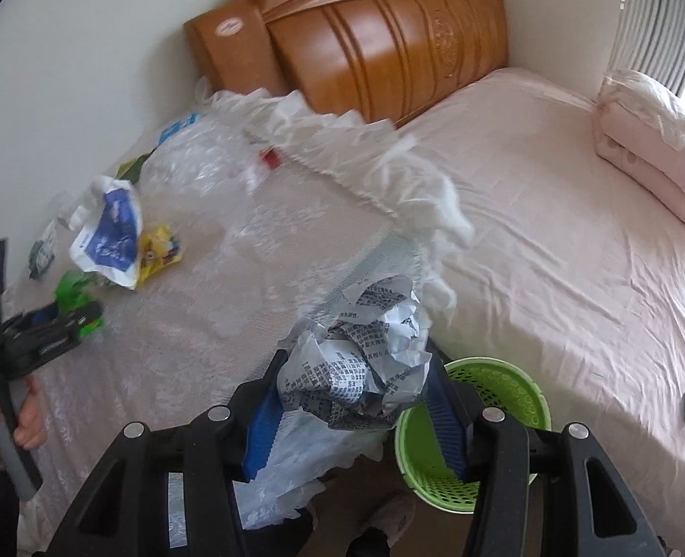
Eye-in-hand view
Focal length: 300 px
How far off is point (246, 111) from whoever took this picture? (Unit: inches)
15.9 in.
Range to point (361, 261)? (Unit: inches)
9.8 in.
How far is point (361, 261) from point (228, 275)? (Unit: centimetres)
11.8 cm.
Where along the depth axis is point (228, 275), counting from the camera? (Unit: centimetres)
25.6 cm.
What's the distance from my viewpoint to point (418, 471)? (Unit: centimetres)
52.0 cm.
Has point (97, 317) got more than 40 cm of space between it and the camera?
No.
